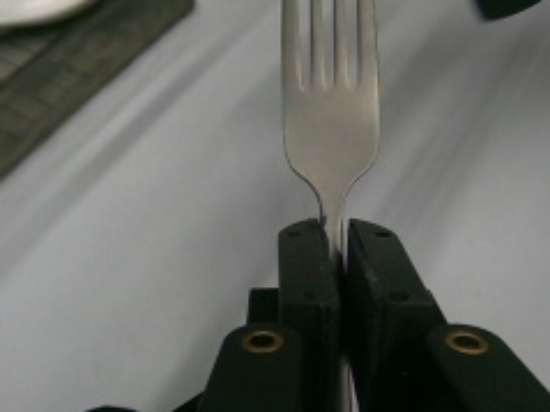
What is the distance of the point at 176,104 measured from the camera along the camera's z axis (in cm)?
21.2

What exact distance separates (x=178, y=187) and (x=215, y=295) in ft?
0.154

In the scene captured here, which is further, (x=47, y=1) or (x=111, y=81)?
(x=111, y=81)

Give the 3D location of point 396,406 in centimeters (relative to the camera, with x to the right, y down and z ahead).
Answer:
(1.8, 3.0, 7.3)

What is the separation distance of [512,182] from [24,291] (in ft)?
0.576

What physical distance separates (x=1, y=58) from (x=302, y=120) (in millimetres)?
115

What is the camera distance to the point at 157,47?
0.233 metres

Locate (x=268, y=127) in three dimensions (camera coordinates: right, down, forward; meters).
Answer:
(-0.003, -0.031, 0.202)

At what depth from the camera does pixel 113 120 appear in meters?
0.208

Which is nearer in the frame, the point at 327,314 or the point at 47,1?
the point at 327,314

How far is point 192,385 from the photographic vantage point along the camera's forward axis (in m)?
0.147

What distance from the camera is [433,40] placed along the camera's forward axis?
228mm

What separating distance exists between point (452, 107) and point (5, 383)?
0.188 metres

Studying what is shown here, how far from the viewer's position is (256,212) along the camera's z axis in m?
0.180

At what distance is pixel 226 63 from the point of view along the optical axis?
0.225m

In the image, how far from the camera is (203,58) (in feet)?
0.745

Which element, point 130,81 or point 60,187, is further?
point 130,81

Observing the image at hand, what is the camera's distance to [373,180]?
186 mm

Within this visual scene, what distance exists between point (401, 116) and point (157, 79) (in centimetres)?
10.5

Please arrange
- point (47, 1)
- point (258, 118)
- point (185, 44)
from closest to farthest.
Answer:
point (47, 1)
point (258, 118)
point (185, 44)

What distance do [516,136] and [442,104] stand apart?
0.104 ft

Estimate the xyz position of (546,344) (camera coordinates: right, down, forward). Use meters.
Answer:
(0.083, 0.042, 0.148)

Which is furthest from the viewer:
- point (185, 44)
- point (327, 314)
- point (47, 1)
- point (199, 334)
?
point (185, 44)
